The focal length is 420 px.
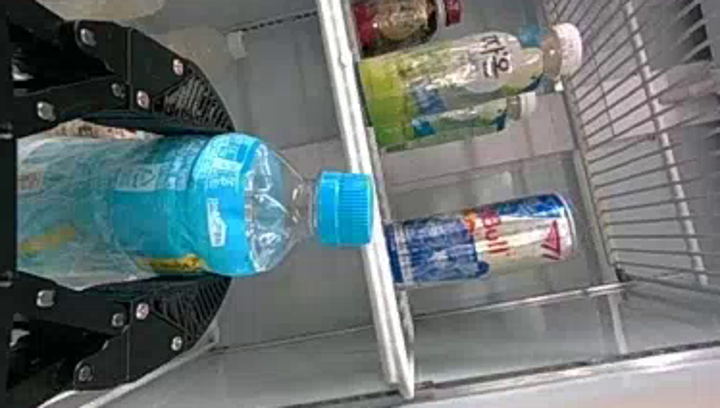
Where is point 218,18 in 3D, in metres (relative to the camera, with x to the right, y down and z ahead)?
(-0.201, -0.264, 0.592)

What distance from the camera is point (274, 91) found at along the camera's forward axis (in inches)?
25.54

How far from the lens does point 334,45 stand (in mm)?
276

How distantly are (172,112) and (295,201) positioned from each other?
0.057m

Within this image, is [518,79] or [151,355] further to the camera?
[518,79]

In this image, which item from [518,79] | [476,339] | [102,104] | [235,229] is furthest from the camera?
[476,339]

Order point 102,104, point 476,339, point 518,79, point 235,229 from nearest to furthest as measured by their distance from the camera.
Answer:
point 102,104
point 235,229
point 518,79
point 476,339

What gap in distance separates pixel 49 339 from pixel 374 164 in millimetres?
334

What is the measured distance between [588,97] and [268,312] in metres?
0.539

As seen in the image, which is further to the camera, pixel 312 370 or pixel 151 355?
pixel 312 370

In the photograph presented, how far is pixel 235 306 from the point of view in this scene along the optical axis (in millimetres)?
618

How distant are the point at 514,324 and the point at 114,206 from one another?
40.3 centimetres

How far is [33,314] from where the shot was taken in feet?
0.313

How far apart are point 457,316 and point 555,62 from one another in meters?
0.348

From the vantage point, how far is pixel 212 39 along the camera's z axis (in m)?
0.483

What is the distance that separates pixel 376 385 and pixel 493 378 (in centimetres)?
9.1

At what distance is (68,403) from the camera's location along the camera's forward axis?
34.7cm

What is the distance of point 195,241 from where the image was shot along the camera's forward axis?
159 millimetres

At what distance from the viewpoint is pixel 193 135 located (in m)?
0.170

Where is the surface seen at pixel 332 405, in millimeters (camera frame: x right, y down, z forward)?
(-19, 140, 290)

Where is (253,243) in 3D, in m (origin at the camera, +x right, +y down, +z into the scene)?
(-0.042, 0.016, 0.165)

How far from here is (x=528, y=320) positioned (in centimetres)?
45.2

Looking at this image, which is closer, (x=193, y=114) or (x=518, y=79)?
(x=193, y=114)
